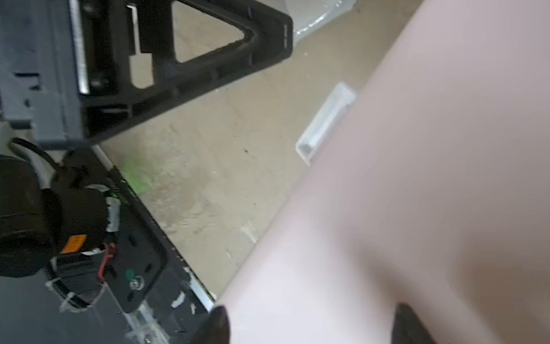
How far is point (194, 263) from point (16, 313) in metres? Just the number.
0.287
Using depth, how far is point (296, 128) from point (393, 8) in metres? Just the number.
0.127
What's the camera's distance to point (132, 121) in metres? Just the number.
0.125
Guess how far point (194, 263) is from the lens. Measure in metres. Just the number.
0.374
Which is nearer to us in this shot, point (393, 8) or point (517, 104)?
point (517, 104)
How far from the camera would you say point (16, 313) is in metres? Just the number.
0.506
